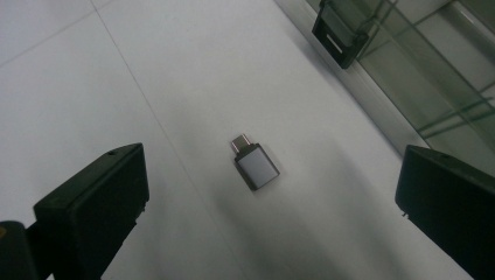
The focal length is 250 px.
1. open gripper how much for the small dark grey block-shaped adapter at 257,168?
~1.4 centimeters.
2. How far away from the viewer does the small dark grey block-shaped adapter at 257,168 sit?
~11.9 centimeters.
